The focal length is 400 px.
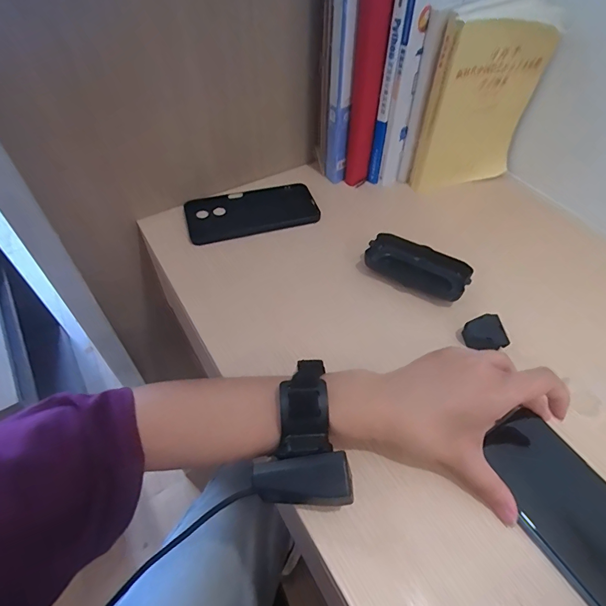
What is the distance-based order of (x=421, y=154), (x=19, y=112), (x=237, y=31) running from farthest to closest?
(x=421, y=154) → (x=237, y=31) → (x=19, y=112)

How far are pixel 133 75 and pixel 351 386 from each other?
0.324 meters

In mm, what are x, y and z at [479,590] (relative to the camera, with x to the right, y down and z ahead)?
(121, 196, 273)

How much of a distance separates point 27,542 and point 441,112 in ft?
1.810

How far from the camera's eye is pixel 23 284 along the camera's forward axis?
3.753ft

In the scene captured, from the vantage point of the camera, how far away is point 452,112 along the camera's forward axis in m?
0.481

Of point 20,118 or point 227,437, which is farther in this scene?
point 20,118

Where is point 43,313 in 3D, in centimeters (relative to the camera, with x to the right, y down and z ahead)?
(-79.5, 3.3, 122.4)

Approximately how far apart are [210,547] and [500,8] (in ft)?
2.379

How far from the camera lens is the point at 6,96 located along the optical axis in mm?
316

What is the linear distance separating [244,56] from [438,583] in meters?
0.575

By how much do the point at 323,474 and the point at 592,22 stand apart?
609 mm

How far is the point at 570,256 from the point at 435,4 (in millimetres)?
316

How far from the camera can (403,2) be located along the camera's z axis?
1.346 feet

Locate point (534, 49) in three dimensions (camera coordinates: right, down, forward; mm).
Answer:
(264, -290, 456)

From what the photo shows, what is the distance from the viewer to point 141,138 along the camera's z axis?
486 mm

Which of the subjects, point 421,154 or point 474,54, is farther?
point 421,154

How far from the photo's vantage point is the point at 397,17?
42.0 cm

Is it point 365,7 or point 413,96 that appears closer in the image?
point 365,7

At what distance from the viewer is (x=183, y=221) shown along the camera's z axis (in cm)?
50.8

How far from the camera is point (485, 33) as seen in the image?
420 mm

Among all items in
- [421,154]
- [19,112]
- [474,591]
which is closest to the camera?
[474,591]

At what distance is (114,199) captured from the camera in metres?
0.594
